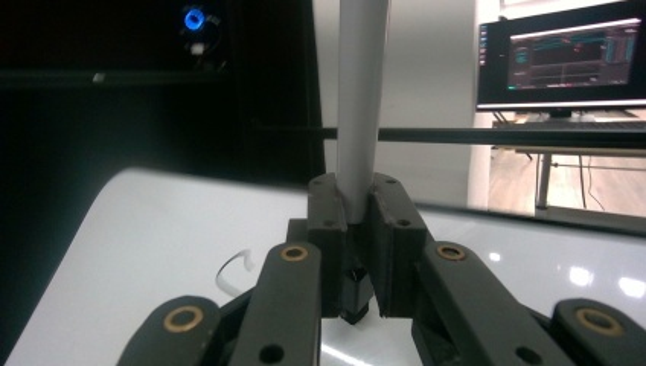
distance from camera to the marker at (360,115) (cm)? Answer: Approx. 8.6 centimetres.
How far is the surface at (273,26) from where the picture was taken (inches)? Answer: Approx. 49.3 inches.
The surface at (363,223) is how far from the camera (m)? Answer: Approx. 0.101 metres.
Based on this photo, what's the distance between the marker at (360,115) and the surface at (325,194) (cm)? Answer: Approx. 2.5 centimetres.
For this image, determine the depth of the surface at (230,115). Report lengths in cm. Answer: Approx. 139.2 centimetres.
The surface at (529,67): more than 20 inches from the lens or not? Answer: Yep.
